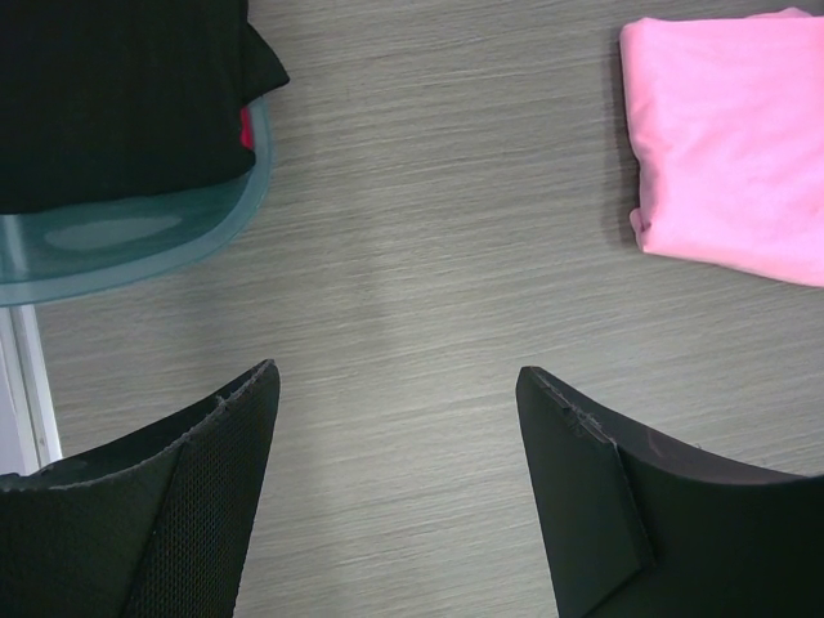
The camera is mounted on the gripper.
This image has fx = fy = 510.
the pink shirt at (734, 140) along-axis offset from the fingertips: 0.265 m
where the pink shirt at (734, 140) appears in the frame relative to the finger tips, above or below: Above
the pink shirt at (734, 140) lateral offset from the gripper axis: Right by 0.254 m
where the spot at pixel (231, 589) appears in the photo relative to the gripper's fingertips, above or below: Below
